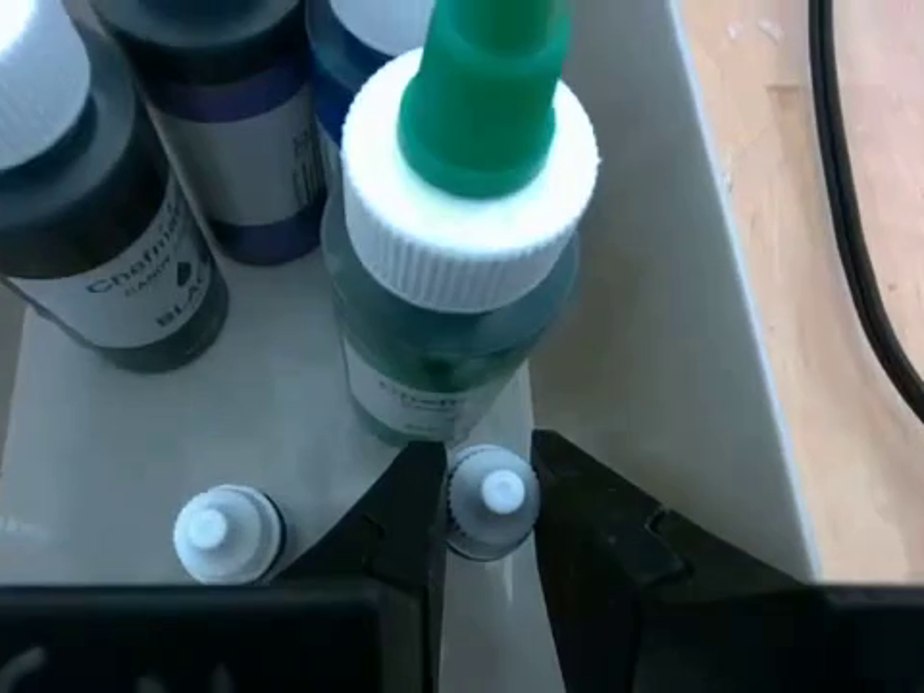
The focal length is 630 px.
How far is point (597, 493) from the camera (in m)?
0.079
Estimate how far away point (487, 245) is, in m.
0.056
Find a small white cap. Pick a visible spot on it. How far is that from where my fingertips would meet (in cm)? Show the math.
Where the fingertips would meet: pixel (488, 456), depth ≈ 10.9 cm
Small white cap: pixel (493, 484), depth ≈ 8.9 cm
Ahead = object depth - fingertip depth = 8.9 - 10.9 = -2.0 cm
Right of the fingertips ≈ -0.1 cm
Down from the fingertips ≈ 0.1 cm
Straight-line distance = √(ahead² + right² + down²) = √((-2.0)² + (-0.1)² + 0.1²) = 2.0 cm
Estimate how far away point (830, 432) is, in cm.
16.2
